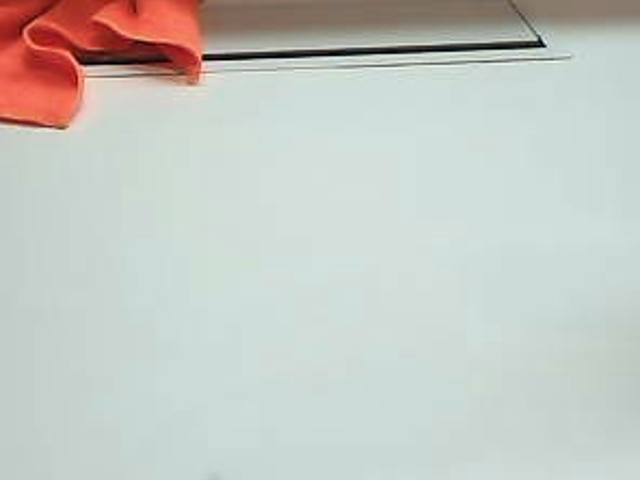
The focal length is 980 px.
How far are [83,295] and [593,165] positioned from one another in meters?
0.250

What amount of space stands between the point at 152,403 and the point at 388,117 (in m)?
0.239

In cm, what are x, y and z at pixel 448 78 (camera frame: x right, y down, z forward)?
(7.5, -9.4, 56.5)

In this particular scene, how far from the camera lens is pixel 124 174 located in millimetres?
475

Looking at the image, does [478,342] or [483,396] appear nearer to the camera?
[483,396]

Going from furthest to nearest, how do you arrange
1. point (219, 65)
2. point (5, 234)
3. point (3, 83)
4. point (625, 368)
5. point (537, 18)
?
point (537, 18)
point (219, 65)
point (3, 83)
point (5, 234)
point (625, 368)

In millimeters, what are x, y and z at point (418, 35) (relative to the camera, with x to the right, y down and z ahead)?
(64, -132, 626)

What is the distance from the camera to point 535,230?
43.0cm

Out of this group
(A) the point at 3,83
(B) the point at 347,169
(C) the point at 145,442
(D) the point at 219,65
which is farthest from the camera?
(D) the point at 219,65

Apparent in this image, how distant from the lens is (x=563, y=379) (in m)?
0.350

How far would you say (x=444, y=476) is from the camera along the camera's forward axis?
0.313 m

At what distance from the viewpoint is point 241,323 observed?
37.6cm

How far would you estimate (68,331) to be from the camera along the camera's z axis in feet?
1.224

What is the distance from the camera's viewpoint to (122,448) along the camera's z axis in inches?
12.74

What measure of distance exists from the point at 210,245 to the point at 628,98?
263 millimetres

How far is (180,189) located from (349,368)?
0.490ft

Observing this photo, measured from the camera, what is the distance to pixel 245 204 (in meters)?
0.451

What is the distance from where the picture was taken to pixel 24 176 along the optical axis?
18.62 inches

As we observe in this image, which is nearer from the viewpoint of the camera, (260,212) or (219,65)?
(260,212)

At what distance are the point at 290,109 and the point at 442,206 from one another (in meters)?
0.125

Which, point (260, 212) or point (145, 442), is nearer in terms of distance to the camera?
point (145, 442)

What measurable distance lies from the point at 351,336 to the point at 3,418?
0.410 feet

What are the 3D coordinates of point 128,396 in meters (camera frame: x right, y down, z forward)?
(-0.066, 0.054, 0.343)
